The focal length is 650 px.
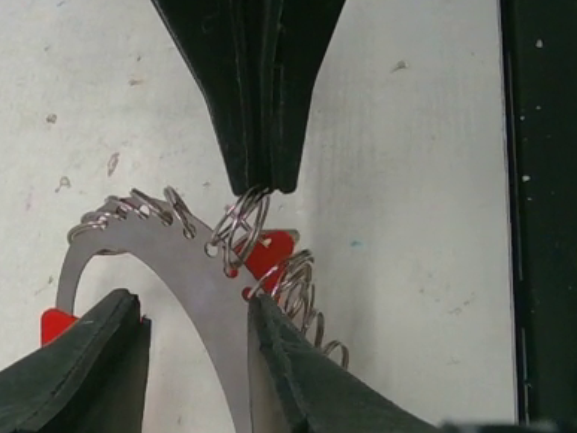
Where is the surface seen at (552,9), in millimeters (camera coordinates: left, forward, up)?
(-101, 262, 80)

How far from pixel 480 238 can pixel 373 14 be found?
11.0 cm

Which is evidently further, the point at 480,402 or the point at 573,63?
the point at 573,63

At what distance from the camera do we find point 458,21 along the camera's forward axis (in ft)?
0.88

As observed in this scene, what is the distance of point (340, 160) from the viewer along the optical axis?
0.828 feet

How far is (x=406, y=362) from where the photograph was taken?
0.708 feet

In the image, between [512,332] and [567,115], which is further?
[567,115]

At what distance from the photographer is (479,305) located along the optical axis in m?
0.22

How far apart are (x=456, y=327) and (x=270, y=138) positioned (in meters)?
0.10

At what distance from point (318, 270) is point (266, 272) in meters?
0.06

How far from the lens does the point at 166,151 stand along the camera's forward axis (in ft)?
0.89

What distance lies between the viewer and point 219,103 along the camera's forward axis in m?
0.15

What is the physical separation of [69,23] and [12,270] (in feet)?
0.43

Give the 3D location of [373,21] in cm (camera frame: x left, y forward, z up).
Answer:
(-3.5, 27.8, 8.1)

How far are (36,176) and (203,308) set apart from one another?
0.14 m

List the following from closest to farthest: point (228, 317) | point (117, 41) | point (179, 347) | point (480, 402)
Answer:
1. point (228, 317)
2. point (480, 402)
3. point (179, 347)
4. point (117, 41)

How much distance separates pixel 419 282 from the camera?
0.23 metres

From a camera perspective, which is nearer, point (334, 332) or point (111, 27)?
point (334, 332)

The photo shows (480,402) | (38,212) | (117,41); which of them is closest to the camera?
(480,402)

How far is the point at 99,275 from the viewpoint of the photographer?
9.87 inches

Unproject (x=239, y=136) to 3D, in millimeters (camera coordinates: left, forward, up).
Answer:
(12, 156, 19)

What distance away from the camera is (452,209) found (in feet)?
0.77

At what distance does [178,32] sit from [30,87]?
203 millimetres
